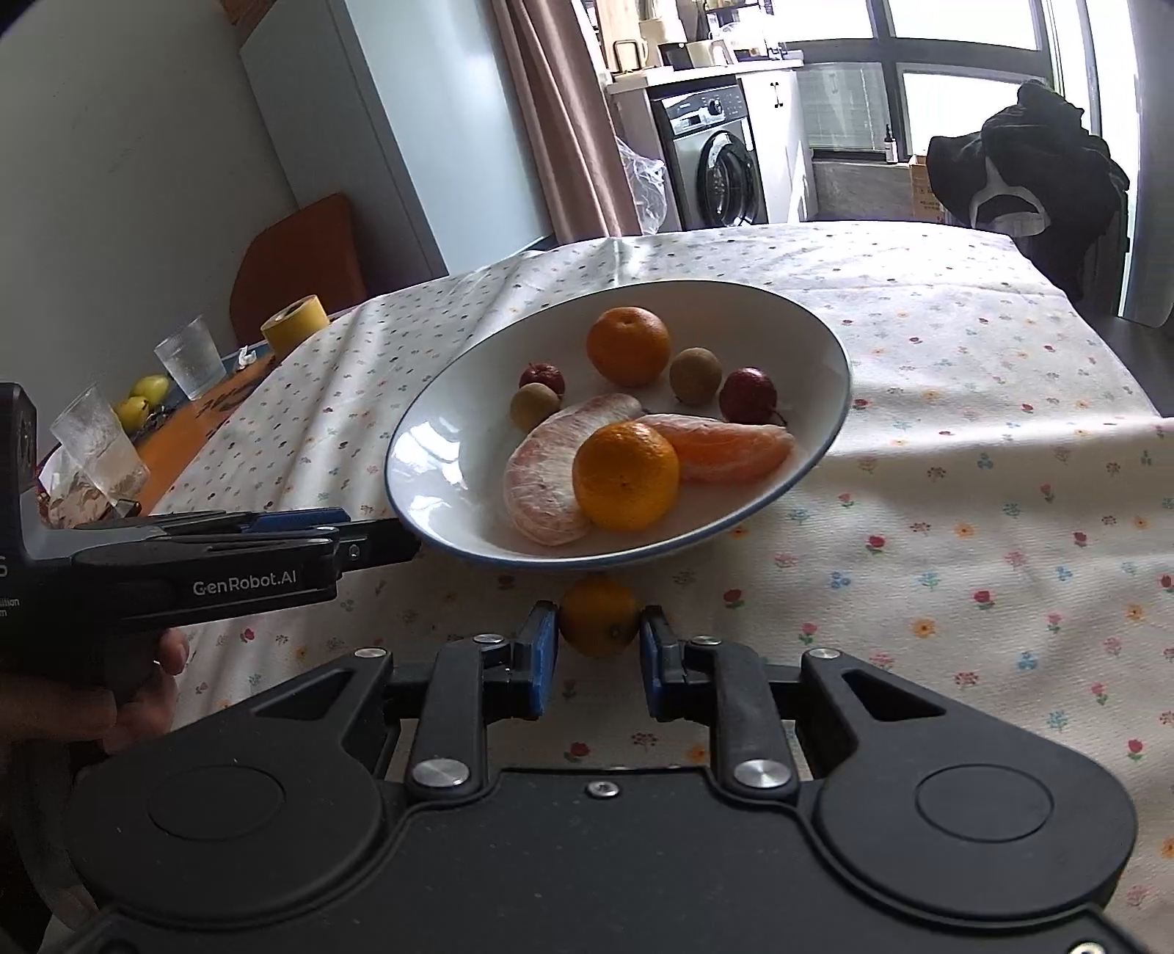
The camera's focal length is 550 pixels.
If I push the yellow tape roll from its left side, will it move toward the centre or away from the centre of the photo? toward the centre
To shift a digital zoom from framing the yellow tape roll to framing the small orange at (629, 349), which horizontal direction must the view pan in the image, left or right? right
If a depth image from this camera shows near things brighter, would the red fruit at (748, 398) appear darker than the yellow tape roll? no
